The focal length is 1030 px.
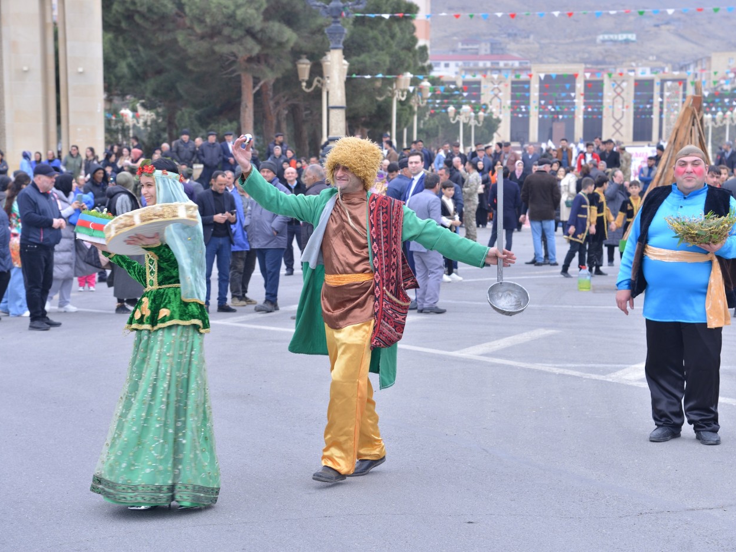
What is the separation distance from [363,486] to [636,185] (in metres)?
11.9

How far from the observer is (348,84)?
39.8 m

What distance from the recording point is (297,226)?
630 inches

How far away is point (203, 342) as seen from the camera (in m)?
5.62

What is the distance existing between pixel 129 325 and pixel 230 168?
22005mm

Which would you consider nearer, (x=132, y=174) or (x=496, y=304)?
(x=496, y=304)

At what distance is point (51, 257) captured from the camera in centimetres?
1206

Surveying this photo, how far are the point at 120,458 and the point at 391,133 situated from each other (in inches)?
1625

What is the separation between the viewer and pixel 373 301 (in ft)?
20.1

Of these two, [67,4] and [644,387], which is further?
[67,4]

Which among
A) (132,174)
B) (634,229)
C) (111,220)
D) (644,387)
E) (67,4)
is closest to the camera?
(111,220)

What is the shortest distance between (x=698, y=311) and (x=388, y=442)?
2.24 m

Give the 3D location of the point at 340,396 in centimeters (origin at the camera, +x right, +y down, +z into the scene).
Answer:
(-16, 69, 593)

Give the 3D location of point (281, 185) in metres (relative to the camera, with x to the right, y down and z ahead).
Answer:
(-1.19, -1.25, 14.21)

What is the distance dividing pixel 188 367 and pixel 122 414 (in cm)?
41

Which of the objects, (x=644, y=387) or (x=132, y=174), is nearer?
(x=644, y=387)

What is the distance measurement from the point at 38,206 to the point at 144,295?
21.6 feet

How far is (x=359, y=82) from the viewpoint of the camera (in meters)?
39.6

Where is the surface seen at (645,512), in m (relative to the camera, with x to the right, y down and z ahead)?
(1.46, 1.24, 5.42)

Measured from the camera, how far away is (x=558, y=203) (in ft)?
60.5

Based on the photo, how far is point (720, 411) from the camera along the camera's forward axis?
7702mm

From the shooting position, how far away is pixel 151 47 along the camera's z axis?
37.6 metres

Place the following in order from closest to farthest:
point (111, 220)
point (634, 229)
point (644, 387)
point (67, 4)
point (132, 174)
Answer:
point (111, 220)
point (634, 229)
point (644, 387)
point (132, 174)
point (67, 4)
